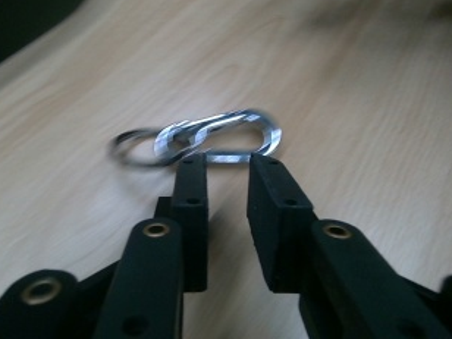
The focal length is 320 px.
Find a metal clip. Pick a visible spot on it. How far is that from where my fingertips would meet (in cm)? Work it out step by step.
Where the fingertips would meet: at (225, 181), depth ≈ 11.2 cm
Metal clip: at (184, 134), depth ≈ 13.5 cm
Ahead = object depth - fingertip depth = 13.5 - 11.2 = 2.3 cm
Right of the fingertips ≈ -1.5 cm
Down from the fingertips ≈ -1.9 cm
Distance = √(ahead² + right² + down²) = √(2.3² + (-1.5)² + (-1.9)²) = 3.3 cm
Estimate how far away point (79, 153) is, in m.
0.131
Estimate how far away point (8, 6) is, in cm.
14.5
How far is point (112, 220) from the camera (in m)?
0.116
